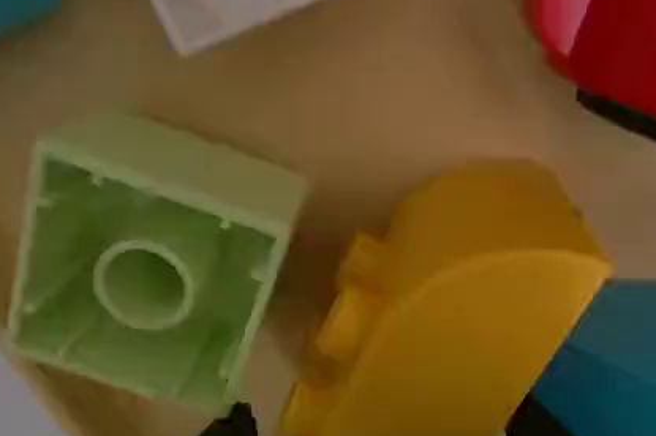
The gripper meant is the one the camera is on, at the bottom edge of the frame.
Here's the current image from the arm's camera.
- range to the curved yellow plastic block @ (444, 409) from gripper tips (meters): 0.02
